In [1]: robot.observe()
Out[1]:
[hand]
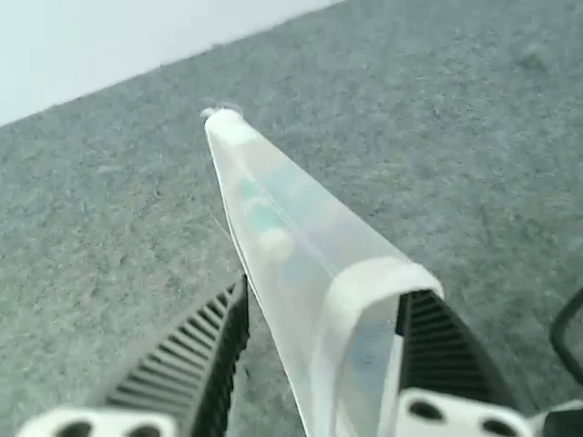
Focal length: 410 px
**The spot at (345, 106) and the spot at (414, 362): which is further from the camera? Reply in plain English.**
The spot at (345, 106) is further.

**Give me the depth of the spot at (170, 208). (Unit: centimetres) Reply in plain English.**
33.9 cm or so.

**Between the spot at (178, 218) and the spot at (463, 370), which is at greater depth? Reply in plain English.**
The spot at (178, 218), I'd say.

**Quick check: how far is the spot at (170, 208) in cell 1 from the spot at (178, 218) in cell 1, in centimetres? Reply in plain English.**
My estimate is 1.3 cm.

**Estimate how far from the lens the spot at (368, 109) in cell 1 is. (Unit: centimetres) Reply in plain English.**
The spot at (368, 109) in cell 1 sits about 37.2 cm away.

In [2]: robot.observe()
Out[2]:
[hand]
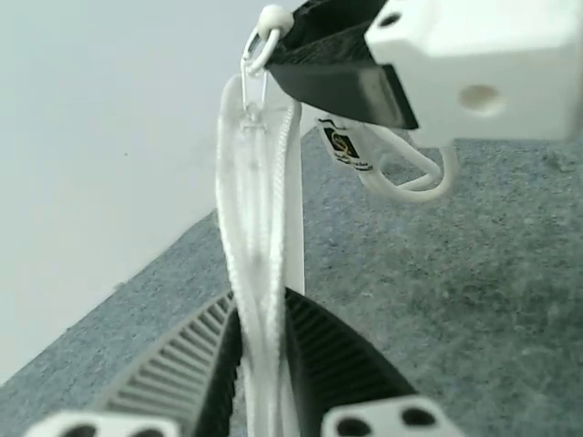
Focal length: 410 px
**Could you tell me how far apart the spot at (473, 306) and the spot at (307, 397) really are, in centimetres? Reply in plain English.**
About 20.1 cm apart.

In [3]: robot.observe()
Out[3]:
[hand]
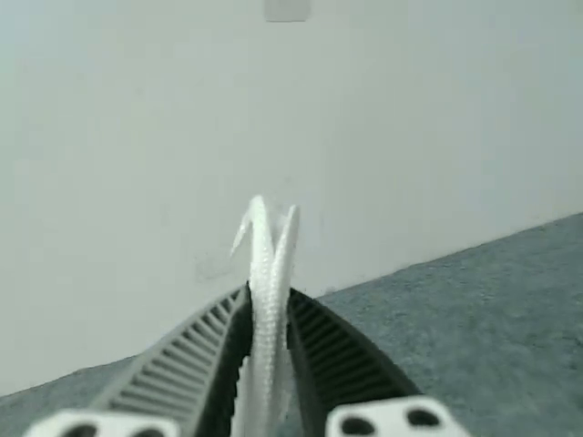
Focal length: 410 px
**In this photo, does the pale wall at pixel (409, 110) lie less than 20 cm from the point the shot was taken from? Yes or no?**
No.

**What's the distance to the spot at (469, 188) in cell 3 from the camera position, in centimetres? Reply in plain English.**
I'd estimate 53.1 cm.

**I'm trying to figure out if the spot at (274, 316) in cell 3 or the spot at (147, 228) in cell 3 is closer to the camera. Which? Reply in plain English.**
The spot at (274, 316) in cell 3, by the look of it.

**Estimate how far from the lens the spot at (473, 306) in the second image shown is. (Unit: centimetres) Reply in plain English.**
The camera is 25.3 cm from the spot at (473, 306) in the second image shown.

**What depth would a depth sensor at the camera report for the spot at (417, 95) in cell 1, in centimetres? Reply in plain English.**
The camera is 37.7 cm from the spot at (417, 95) in cell 1.

